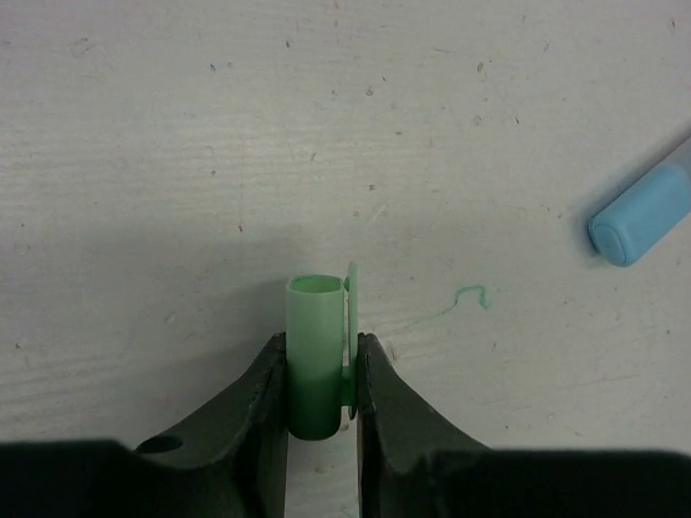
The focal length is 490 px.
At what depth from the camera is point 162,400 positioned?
141 millimetres

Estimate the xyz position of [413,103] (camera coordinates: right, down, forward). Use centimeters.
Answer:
(2.3, -5.2, 16.2)

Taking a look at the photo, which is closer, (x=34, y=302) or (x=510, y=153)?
(x=34, y=302)

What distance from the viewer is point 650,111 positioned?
19.9 centimetres

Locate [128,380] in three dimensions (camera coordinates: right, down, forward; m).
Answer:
(-0.061, 0.034, 0.138)

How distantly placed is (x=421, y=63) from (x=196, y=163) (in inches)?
3.20

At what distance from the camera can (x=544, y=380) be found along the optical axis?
0.615 feet

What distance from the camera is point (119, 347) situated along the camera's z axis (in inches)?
5.37

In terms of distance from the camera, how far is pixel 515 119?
176 mm

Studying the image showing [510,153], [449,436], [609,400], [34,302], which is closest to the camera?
[449,436]

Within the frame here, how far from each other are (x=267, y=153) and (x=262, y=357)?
62mm

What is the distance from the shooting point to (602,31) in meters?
0.188

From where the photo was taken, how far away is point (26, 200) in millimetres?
127

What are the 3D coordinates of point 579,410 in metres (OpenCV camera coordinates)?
(0.097, 0.062, 0.194)

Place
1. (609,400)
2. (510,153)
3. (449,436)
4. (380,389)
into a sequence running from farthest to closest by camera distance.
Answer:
(609,400)
(510,153)
(380,389)
(449,436)

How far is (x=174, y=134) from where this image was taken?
0.138 m

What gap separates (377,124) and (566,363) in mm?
120

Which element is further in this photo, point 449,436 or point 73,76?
point 73,76

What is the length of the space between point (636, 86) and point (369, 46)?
0.119 meters

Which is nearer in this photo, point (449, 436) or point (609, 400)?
point (449, 436)

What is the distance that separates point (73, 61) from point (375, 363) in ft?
0.364

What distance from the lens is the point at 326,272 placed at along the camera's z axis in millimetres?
155

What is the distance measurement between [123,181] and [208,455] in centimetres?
9.4
